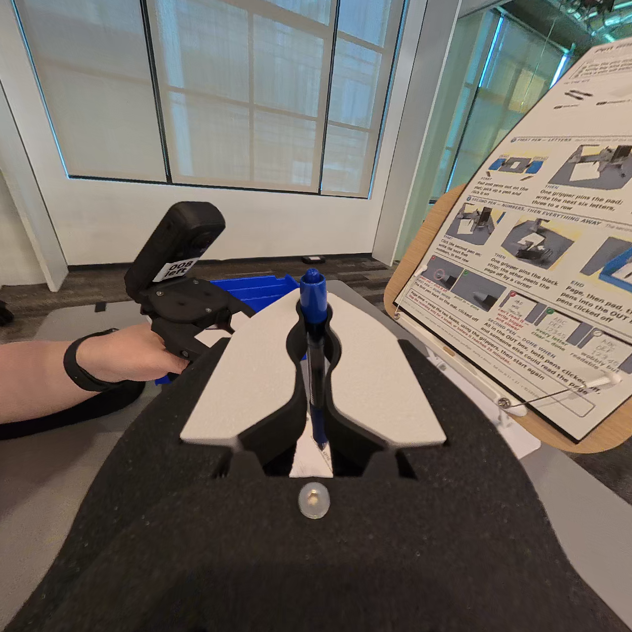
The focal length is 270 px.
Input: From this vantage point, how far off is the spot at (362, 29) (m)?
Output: 2.51 meters or so.
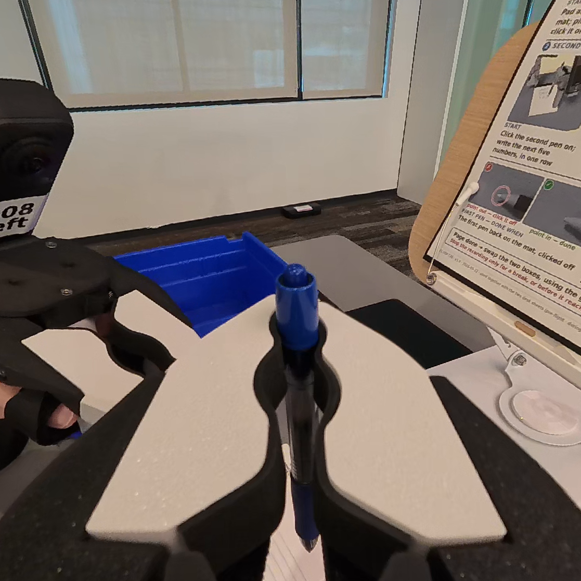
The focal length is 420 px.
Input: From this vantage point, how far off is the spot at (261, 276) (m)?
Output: 0.58 meters or so.
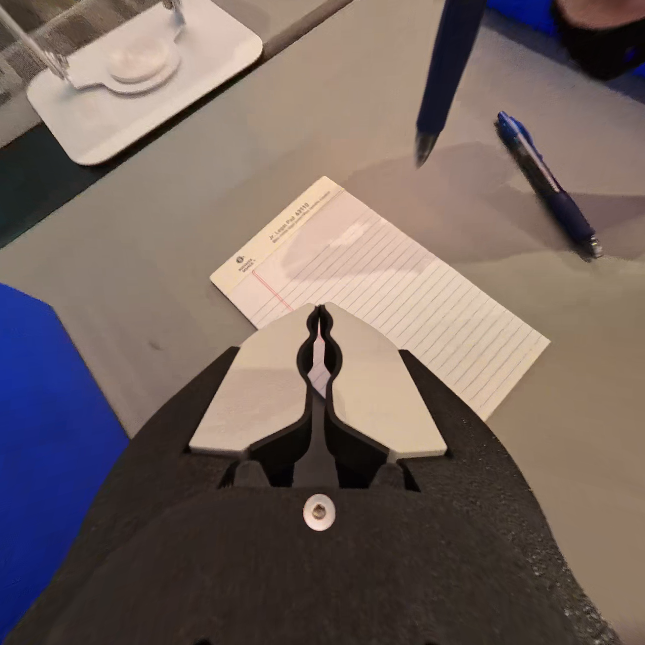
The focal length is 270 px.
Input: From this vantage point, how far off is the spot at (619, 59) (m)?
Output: 0.10 meters or so.
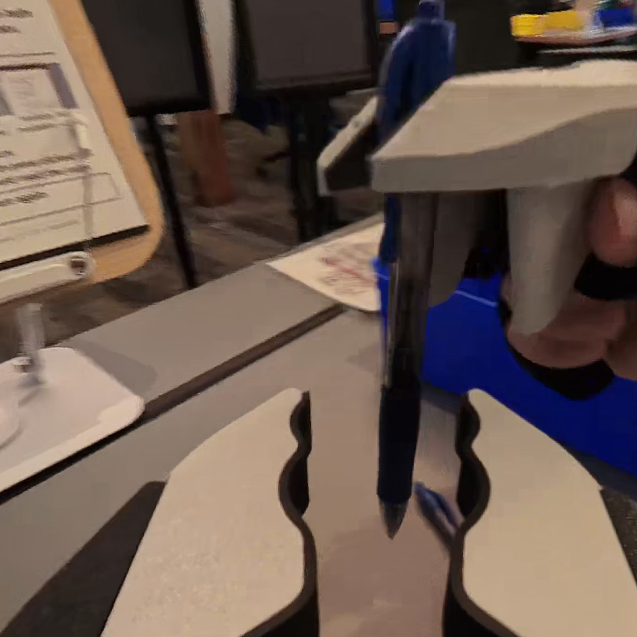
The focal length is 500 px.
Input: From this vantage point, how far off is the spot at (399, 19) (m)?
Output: 1.17 meters or so.
